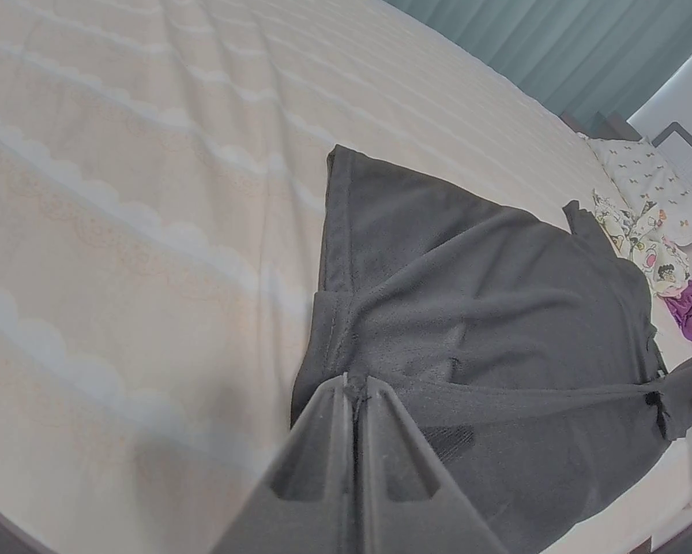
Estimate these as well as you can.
1. Looking at this photo, what's the depth of point (594, 195), in inches? A rough figure will do. Answer in a sentence.
The camera is 24 inches from point (594, 195).
2. Give me the difference in range between point (438, 194) and point (317, 199), the first being farther. (Unit: inches) A rough figure will do. Tell me briefly.
About 2 inches.
3. Distance, point (187, 193) to point (438, 194), in inches? A rough figure will do. Tell me briefly.
Roughly 8 inches.
4. dist point (489, 89) to point (594, 195), in inches? A rough figure will do. Tell me briefly.
About 16 inches, straight-line.
5. Next, the distance between point (373, 108) and point (508, 7). (Unit: inches) A rough figure will do. Tell me briefly.
About 58 inches.
6. For my depth test, please say which of point (187, 193) and point (373, 108) is the farther object. Answer in a sentence.
The farther one is point (373, 108).
